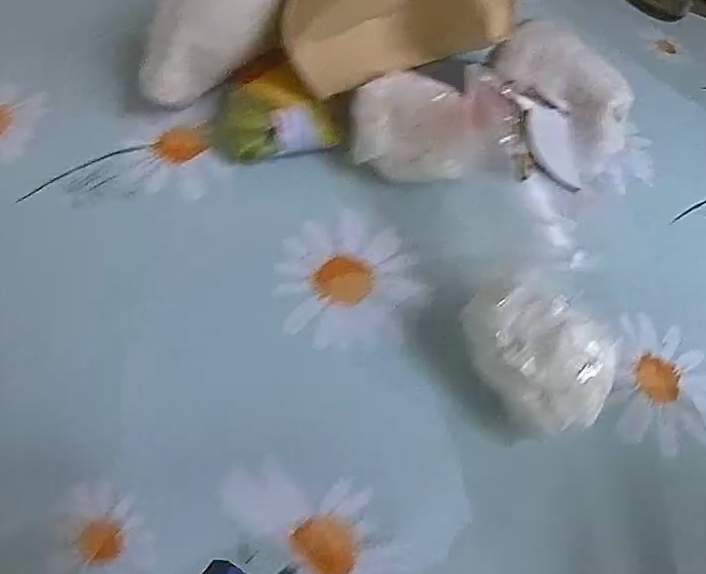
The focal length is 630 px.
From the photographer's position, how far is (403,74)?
0.25 m

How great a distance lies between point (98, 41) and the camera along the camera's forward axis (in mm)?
299

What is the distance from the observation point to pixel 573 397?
7.74 inches

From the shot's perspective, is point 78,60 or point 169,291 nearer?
point 169,291

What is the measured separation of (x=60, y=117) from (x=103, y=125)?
25 mm

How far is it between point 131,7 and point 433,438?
28.1 cm

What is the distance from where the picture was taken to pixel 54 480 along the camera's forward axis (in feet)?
0.63

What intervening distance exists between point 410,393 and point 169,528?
96mm

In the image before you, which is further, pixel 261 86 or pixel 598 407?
pixel 261 86

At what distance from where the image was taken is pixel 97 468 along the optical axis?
19.6 cm

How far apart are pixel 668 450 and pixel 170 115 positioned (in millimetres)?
260

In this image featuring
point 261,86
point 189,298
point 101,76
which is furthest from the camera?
point 101,76

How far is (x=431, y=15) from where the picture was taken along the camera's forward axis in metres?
0.23

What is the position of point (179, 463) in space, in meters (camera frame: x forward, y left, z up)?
(0.200, 0.060, -0.056)

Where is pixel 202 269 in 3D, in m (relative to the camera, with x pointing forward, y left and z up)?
(0.238, 0.058, 0.008)

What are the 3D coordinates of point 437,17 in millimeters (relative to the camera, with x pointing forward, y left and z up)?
(229, -28, 105)

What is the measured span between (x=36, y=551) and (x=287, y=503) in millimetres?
90

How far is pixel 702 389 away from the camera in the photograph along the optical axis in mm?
239

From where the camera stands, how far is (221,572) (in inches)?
4.08

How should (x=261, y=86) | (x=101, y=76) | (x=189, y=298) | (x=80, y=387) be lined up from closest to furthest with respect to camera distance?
(x=80, y=387)
(x=189, y=298)
(x=261, y=86)
(x=101, y=76)

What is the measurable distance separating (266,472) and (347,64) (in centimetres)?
15.8

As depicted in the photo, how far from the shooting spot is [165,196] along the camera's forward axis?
0.25m

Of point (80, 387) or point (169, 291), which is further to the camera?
point (169, 291)
